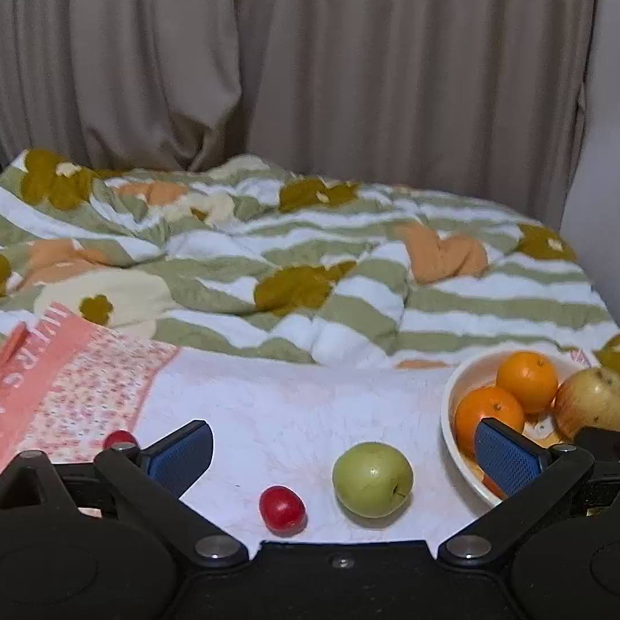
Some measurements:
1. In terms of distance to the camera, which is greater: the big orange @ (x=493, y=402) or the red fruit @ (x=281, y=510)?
big orange
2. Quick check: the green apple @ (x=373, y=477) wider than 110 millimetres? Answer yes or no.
No.
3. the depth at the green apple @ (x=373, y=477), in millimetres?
268
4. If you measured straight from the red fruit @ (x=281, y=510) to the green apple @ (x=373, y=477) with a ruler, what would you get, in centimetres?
6.6
